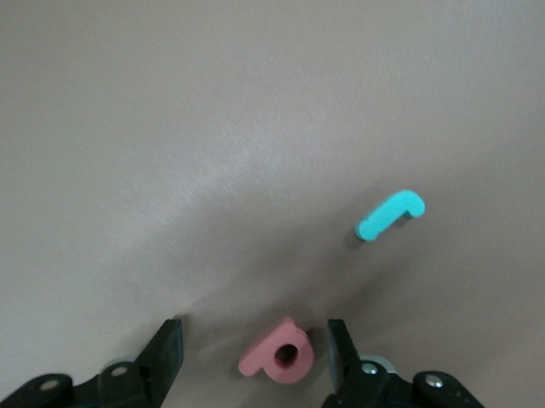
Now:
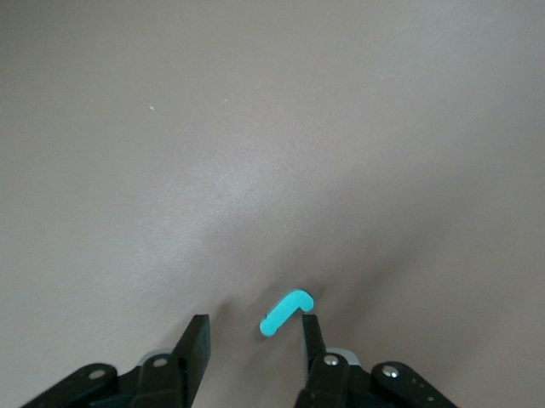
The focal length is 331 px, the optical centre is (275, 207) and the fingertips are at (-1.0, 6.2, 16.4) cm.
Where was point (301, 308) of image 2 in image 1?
[409, 212]
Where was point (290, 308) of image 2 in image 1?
[395, 211]
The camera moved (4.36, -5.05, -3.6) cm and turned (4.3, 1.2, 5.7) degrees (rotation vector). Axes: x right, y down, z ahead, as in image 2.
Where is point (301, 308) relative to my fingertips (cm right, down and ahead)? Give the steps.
In image 1: (409, 212)
Lens distortion: small
With the camera's turn undone = (409, 212) rotated by (-4.3, -1.2, -5.7) degrees = (402, 224)
Parallax in x = 402 - 301 = 101 px
Pixels from centre = 402 - 275 = 127 px
Depth = (focal length * move right - pixels from centre * move ahead) / parallax = (331 * 4.36 - 127 * (-3.6)) / 101 = (1443.16 - (-457.2)) / 101 = 1900.36 / 101 = 18.8 cm
Right of the camera = (x - centre x) * depth / focal length = (301 - 275) * 18.8 / 331 = 1.5 cm
Down from the camera = (y - centre y) * depth / focal length = (308 - 207) * 18.8 / 331 = 5.7 cm
From the fingertips = (right, down, depth) - fingertips = (1.5, 5.7, 18.8) - (-1.0, 6.2, 16.4) = (2.5, -0.5, 2.4) cm
Between the fingers? no
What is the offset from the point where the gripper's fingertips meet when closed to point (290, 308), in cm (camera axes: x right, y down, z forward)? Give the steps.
In image 1: (395, 211)
Lens distortion: small
With the camera's turn undone = (395, 211) rotated by (-4.3, -1.2, -5.7) degrees = (389, 224)
Parallax in x = 389 - 290 = 99 px
Pixels from centre = 389 - 275 = 114 px
Depth = (focal length * move right - pixels from centre * move ahead) / parallax = (331 * 4.36 - 114 * (-3.6)) / 99 = (1443.16 - (-410.4)) / 99 = 1853.56 / 99 = 18.7 cm
Right of the camera = (x - centre x) * depth / focal length = (290 - 275) * 18.7 / 331 = 0.8 cm
Down from the camera = (y - centre y) * depth / focal length = (308 - 207) * 18.7 / 331 = 5.7 cm
From the fingertips = (right, down, depth) - fingertips = (0.8, 5.7, 18.7) - (-1.0, 6.2, 16.4) = (1.8, -0.5, 2.3) cm
Between the fingers? no
